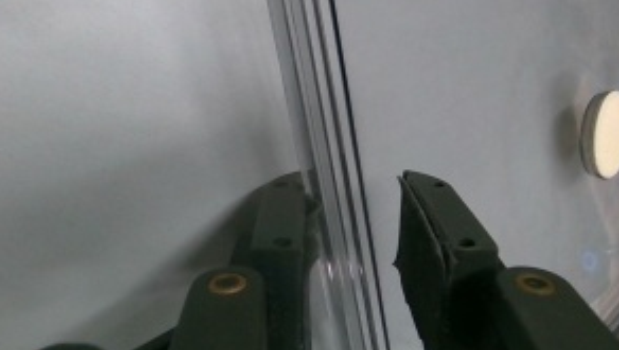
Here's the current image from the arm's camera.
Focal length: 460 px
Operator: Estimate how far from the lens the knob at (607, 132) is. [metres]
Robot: Its depth is about 0.195 metres.
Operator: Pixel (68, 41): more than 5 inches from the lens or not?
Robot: nope
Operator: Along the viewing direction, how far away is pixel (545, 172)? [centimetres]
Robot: 18.2 centimetres.
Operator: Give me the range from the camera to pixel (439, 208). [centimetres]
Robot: Around 8.6 centimetres.
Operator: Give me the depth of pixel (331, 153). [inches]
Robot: Around 3.8 inches.
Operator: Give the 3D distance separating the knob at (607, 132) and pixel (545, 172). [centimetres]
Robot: Roughly 4.0 centimetres.
